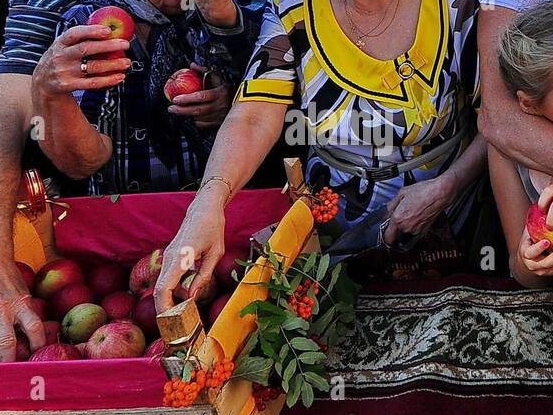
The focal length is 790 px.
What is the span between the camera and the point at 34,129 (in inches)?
93.7

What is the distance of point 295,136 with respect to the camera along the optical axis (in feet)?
8.02

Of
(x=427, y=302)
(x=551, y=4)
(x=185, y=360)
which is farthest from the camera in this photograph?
(x=427, y=302)

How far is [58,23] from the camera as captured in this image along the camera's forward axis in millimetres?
2597

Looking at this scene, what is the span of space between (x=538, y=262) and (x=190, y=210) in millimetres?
913

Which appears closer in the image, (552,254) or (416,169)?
(552,254)

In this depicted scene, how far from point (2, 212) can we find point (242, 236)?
27.3 inches

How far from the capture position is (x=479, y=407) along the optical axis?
1.97m

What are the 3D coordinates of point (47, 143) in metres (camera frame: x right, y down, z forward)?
(-0.67, -0.19, 2.38)

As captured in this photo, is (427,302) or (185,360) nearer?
(185,360)

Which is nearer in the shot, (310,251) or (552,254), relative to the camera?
(552,254)

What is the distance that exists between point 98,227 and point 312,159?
0.72 meters

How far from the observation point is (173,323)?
65.2 inches

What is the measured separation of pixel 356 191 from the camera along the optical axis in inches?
96.6

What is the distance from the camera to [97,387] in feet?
5.70

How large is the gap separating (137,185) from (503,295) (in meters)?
1.30

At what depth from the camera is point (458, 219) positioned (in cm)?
250

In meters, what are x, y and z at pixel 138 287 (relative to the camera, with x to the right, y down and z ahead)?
(-0.40, 0.23, 2.38)

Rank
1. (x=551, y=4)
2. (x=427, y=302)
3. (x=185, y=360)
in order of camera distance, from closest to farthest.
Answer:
(x=185, y=360) < (x=551, y=4) < (x=427, y=302)

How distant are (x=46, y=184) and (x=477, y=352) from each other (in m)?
1.46

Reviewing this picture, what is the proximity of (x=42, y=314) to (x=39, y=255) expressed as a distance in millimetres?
334

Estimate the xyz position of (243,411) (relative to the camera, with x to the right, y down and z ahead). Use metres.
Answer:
(-0.07, 0.48, 1.88)

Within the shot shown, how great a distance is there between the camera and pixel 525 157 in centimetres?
209
